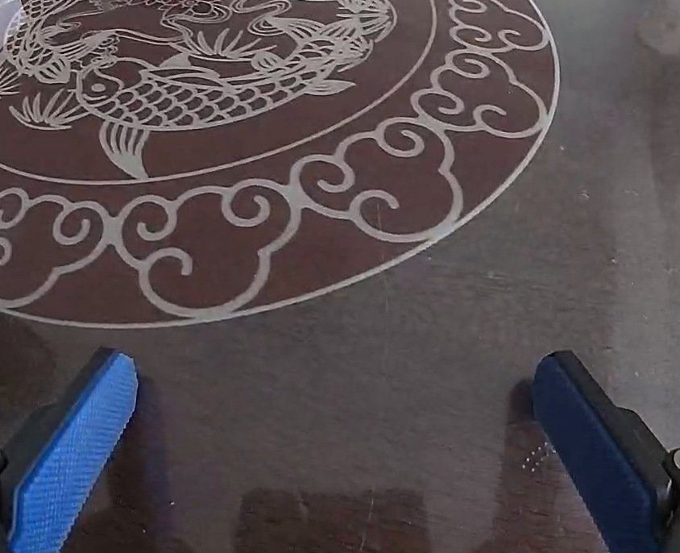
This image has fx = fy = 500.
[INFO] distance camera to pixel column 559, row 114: 17cm
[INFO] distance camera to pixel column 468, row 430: 11cm
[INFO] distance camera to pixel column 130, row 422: 11cm
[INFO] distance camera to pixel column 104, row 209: 14cm
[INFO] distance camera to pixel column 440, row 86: 17cm
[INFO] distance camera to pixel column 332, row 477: 11cm
